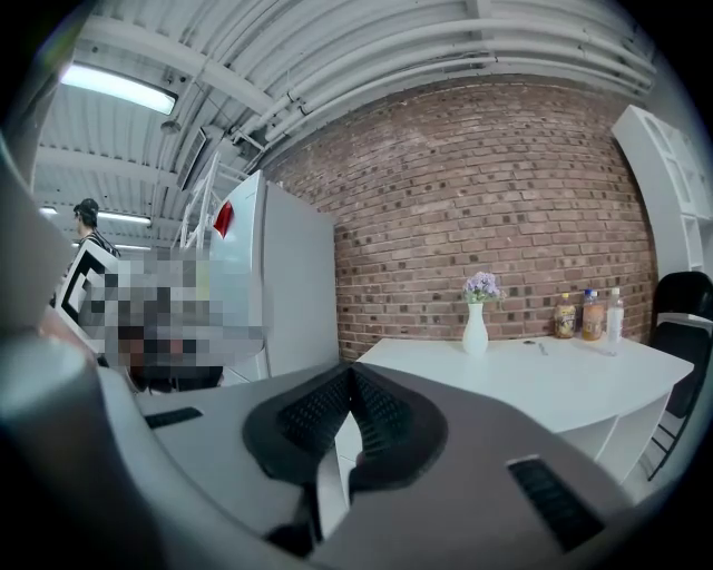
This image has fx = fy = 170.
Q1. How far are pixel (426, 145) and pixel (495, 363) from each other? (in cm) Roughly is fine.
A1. Around 117 centimetres, point to point.

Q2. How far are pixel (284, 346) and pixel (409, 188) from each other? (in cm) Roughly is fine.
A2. Around 102 centimetres, point to point.

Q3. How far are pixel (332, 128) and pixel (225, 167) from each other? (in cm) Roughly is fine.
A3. Around 94 centimetres, point to point.

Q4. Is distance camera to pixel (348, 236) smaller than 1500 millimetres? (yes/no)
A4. Yes.

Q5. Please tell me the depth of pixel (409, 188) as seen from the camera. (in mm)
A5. Roughly 865 millimetres from the viewpoint.

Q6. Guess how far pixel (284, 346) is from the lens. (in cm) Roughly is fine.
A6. Looks like 63 centimetres.

